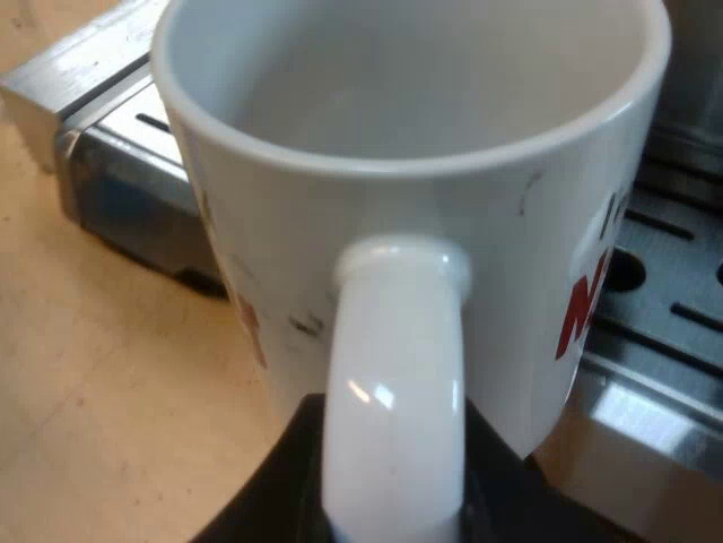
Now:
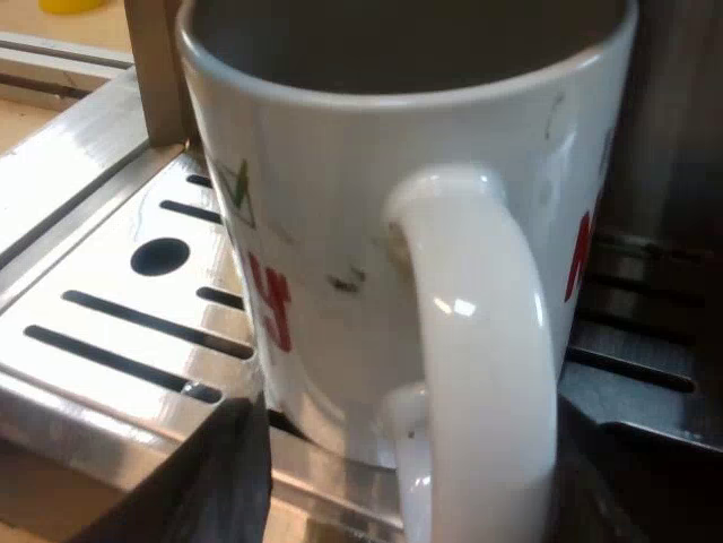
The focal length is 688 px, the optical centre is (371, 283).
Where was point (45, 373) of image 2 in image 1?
[146, 158]
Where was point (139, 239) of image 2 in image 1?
hidden
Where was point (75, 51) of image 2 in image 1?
out of view
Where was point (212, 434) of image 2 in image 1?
on the gripper
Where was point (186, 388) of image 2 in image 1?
hidden
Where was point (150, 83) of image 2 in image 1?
out of view
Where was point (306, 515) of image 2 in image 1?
hidden
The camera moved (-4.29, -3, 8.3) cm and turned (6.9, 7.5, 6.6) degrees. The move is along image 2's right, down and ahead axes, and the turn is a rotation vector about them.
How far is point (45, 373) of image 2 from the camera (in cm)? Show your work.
Same point in image 1: (146, 158)
Lens distortion: small
Corrected for the turn = (146, 158) rotated by (-6.9, -7.5, -6.6) degrees = (36, 271)
Disparity in y = 271 - 373 = -102 px
Pixels from centre = 271 - 283 = -12 px
Depth = (focal length · move down - pixels from centre · move ahead) / disparity = (688 · (-3) - (-12) · 8.3) / (-102) = (-2064 - (-99.6)) / (-102) = -1964.4 / (-102) = 19.3 cm
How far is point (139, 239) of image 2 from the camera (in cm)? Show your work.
Same point in image 1: hidden, so can't triangulate
Depth ≈ 23.6 cm
